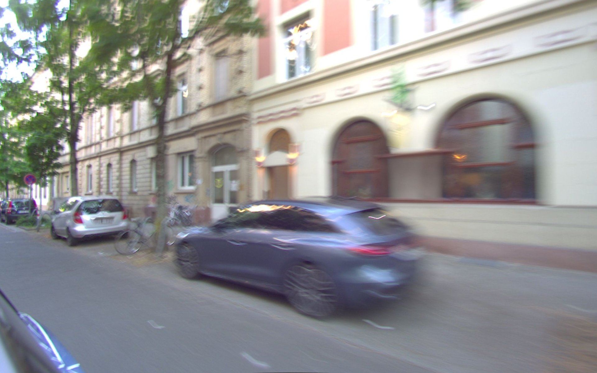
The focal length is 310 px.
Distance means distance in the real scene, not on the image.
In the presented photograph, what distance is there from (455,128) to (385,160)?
5.91 ft

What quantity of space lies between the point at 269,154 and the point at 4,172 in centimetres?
2696

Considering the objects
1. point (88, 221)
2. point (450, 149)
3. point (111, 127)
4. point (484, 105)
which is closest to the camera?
point (450, 149)

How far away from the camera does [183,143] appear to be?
14472mm

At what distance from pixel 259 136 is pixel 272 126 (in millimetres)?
720

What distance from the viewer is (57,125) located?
1434 cm

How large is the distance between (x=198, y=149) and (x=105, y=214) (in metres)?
4.50

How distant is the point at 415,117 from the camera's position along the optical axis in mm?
7518

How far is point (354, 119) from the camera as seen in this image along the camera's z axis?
8.69 meters

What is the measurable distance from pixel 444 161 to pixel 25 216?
22.8 m

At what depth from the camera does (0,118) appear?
24070mm

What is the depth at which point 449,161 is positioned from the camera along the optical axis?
7292 millimetres

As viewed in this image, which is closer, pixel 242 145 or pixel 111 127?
pixel 242 145

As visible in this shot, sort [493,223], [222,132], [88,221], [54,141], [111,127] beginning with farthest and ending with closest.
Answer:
[111,127], [54,141], [222,132], [88,221], [493,223]

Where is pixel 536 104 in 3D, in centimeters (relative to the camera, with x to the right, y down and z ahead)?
(472, -152, 603)

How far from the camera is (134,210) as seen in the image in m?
16.9

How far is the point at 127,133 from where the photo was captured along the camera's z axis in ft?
62.3

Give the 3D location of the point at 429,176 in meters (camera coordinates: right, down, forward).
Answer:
(3.24, -0.21, 7.39)

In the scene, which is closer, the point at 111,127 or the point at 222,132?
the point at 222,132

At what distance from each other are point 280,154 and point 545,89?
696 cm

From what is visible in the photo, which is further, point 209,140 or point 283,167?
point 209,140

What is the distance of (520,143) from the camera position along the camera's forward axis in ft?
21.0

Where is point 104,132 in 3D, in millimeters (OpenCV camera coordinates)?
(-12921, -3479, 21132)
